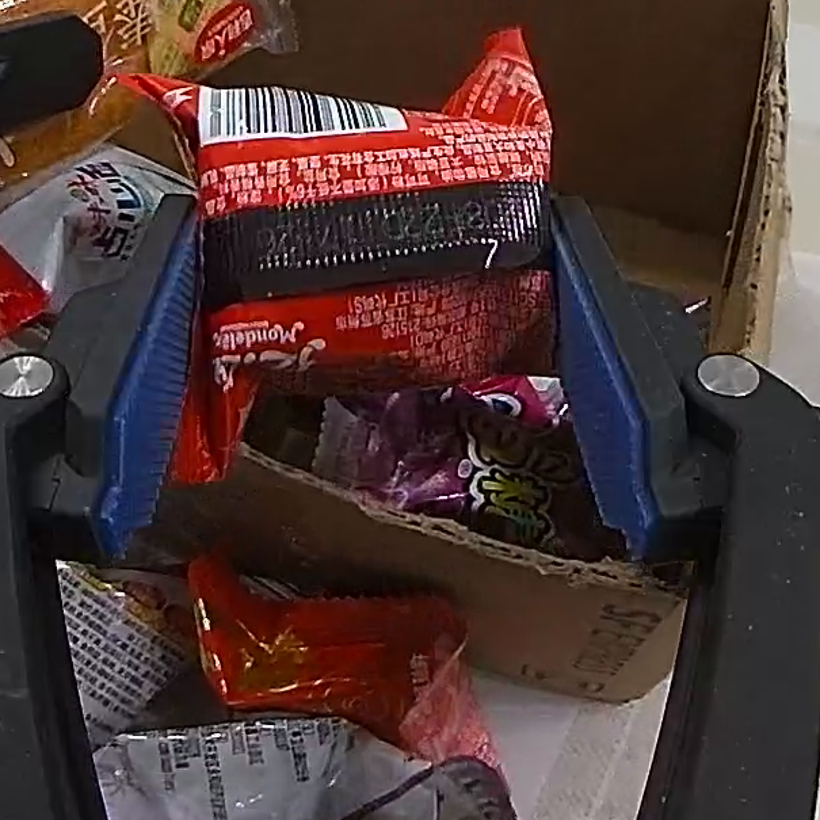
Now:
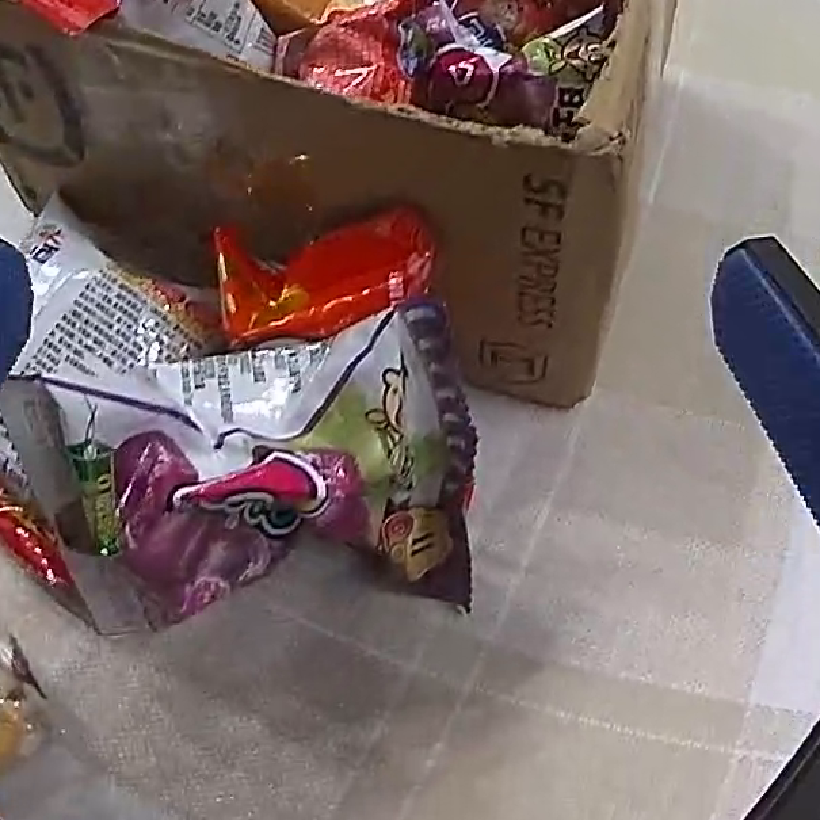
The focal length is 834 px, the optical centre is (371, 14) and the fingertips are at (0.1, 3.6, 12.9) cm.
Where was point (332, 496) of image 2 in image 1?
out of view
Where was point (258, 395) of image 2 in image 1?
[256, 783]
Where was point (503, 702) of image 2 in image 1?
out of view
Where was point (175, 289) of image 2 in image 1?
[153, 587]
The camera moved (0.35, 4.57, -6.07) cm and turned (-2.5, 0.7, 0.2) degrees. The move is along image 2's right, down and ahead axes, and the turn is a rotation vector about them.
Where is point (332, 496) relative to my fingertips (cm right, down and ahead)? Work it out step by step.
Match in image 1: out of view, so can't triangulate
Depth ≈ 13.1 cm
Right of the camera ≈ -0.7 cm
Down from the camera ≈ 8.6 cm
Offset = (right, down, depth) − fingertips = (-0.7, 8.6, 13.1) − (0.1, 3.6, 12.9) = (-0.8, 5.0, 0.2) cm
Would the fingertips close on that exact spot? no
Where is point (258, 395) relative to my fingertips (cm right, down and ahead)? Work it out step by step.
Match in image 1: (256, 783)
Lens distortion: too large to triangulate
Depth ≈ 15.4 cm
Right of the camera ≈ -2.3 cm
Down from the camera ≈ 7.6 cm
Offset = (right, down, depth) − fingertips = (-2.3, 7.6, 15.4) − (0.1, 3.6, 12.9) = (-2.4, 4.0, 2.5) cm
Would the fingertips close on that exact spot? no
